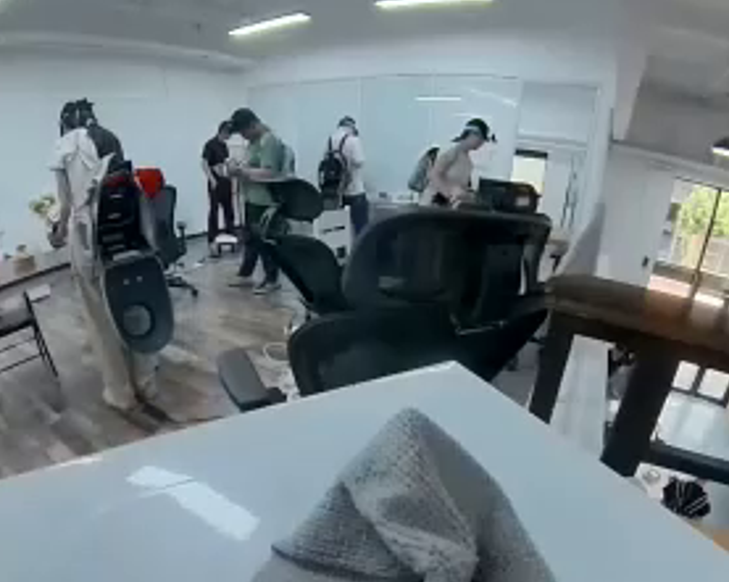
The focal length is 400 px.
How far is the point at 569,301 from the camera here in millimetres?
498

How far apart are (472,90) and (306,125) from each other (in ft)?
7.35

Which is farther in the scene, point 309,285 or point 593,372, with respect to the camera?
point 593,372

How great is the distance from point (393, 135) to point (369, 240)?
16.294ft

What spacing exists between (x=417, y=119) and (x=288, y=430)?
529.5 cm

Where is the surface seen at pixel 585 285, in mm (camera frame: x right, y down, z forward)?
(294, -18, 493)

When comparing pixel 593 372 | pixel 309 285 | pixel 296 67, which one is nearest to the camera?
pixel 309 285

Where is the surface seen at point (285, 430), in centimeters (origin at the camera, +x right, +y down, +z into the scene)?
(-4.0, 6.6, 19.0)

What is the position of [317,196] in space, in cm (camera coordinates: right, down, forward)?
(-16.2, -32.1, 141.0)

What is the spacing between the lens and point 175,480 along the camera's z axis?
0.519 ft

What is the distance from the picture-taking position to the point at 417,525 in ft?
0.31

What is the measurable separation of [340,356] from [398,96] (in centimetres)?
509.7

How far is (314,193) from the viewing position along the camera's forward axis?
4.637ft

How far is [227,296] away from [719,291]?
6654 mm

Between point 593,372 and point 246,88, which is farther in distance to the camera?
point 246,88

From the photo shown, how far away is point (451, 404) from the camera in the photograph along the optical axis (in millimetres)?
209

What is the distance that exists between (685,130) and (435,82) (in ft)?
11.27

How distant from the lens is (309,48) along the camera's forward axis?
17.166 ft

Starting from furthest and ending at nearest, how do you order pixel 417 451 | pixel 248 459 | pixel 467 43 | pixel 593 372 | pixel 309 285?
pixel 467 43
pixel 593 372
pixel 309 285
pixel 248 459
pixel 417 451

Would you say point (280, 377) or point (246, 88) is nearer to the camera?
point (280, 377)

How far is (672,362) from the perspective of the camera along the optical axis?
17.34 inches

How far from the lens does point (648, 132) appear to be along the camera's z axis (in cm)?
472.1

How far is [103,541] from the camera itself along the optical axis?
0.412 ft
